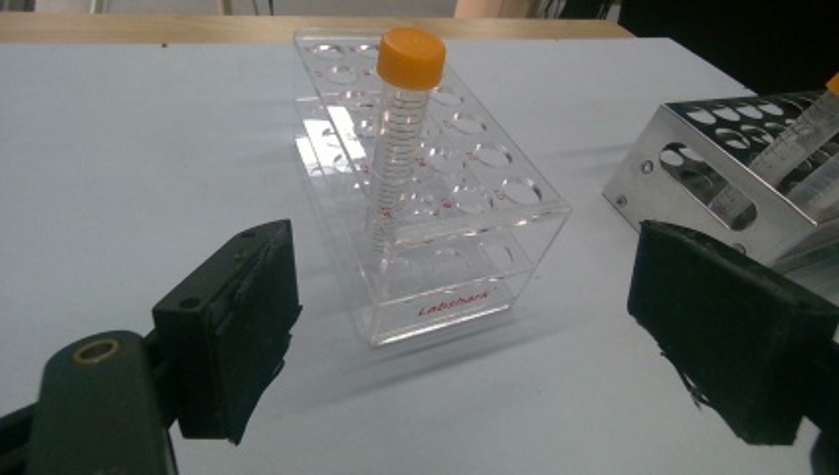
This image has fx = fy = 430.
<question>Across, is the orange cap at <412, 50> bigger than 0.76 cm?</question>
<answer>yes</answer>
